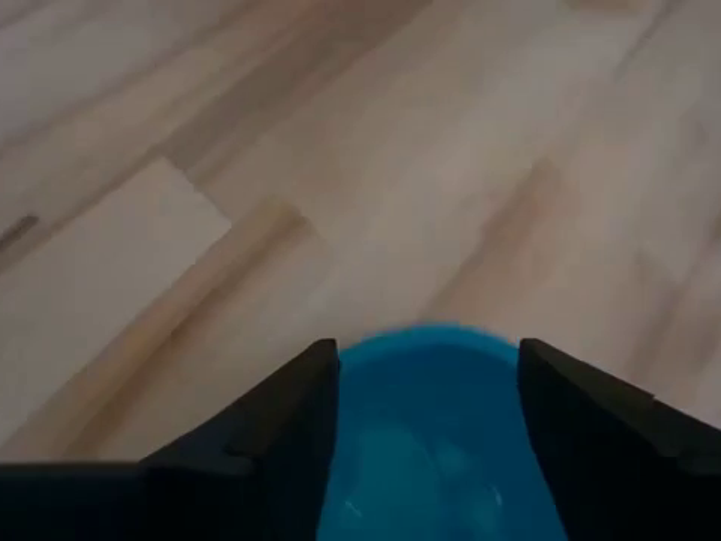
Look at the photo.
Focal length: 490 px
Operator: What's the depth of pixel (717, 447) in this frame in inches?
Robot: Approximately 2 in.
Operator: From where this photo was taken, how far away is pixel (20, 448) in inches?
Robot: Approximately 7 in.
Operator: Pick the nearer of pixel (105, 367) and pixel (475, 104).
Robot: Pixel (105, 367).
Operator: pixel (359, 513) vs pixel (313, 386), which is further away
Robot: Pixel (359, 513).
